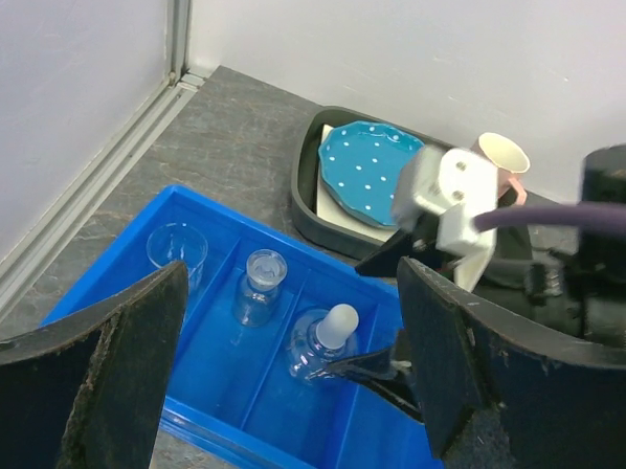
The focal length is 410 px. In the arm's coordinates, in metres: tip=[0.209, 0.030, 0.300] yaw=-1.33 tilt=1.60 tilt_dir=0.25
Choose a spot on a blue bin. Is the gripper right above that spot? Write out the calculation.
Blue bin: at (241, 408)
Spot straight below the gripper: (218, 425)
Error right in the picture ≈ 0.028 m
Error up in the picture ≈ 0.037 m
Picture right, in the arm's axes = (cos(yaw), sin(yaw)) = (cos(-1.33), sin(-1.33)) = (0.238, -0.971)
Picture up, in the arm's axes = (-sin(yaw), cos(yaw)) = (0.971, 0.238)
Move = error right * picture right + error up * picture up = 0.028 * (0.238, -0.971) + 0.037 * (0.971, 0.238) = (0.043, -0.018) m
Goal = tip + move = (0.209, 0.030) + (0.043, -0.018) = (0.252, 0.012) m
Length of the move = sqrt(0.043^2 + (-0.018)^2) = 0.047 m
Lined up (within 0.02 m)? 0.047 >= 0.02, so no
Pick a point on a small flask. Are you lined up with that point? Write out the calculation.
Small flask: at (256, 296)
Spot straight below the gripper: (218, 425)
Error right in the picture ≈ 0.025 m
Error up in the picture ≈ 0.122 m
Picture right, in the arm's axes = (cos(yaw), sin(yaw)) = (cos(-1.33), sin(-1.33)) = (0.238, -0.971)
Picture up, in the arm's axes = (-sin(yaw), cos(yaw)) = (0.971, 0.238)
Move = error right * picture right + error up * picture up = 0.025 * (0.238, -0.971) + 0.122 * (0.971, 0.238) = (0.124, 0.005) m
Goal = tip + move = (0.209, 0.030) + (0.124, 0.005) = (0.333, 0.035) m
Length of the move = sqrt(0.124^2 + 0.005^2) = 0.124 m
Lined up (within 0.02 m)? 0.124 >= 0.02, so no
